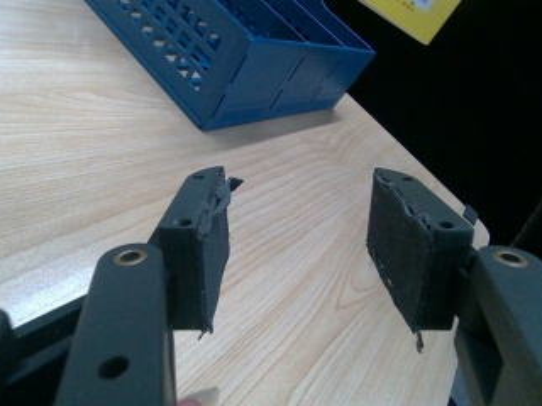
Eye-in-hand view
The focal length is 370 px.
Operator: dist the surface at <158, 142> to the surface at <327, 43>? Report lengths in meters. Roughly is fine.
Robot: About 0.24 meters, straight-line.
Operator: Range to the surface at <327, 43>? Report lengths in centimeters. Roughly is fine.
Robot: I'd say 41 centimeters.
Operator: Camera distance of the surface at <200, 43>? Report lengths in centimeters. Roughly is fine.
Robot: About 29 centimeters.
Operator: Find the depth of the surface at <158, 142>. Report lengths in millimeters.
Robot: 274 millimeters.
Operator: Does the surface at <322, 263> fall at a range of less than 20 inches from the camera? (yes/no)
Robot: Yes
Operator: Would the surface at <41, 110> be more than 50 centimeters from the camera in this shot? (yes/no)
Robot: No
